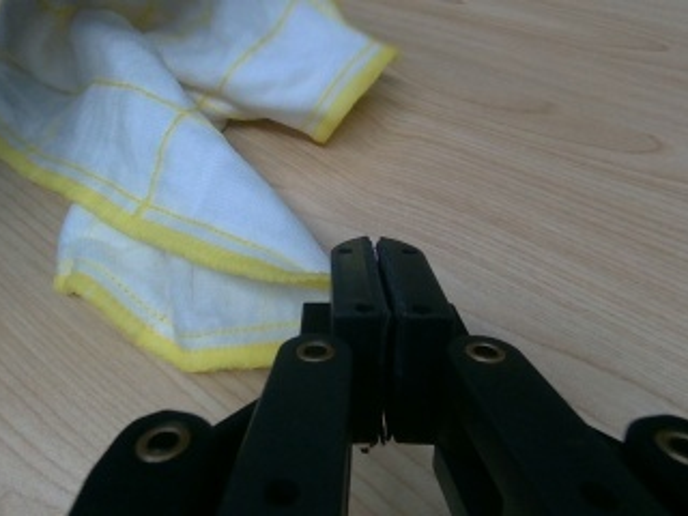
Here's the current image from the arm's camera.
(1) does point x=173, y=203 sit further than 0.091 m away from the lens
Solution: Yes.
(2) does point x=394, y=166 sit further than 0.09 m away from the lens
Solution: Yes.
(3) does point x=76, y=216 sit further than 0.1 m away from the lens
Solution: Yes.
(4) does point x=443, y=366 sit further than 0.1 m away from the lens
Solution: No.
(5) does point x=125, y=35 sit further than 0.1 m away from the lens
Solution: Yes.
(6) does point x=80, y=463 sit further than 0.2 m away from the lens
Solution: No.
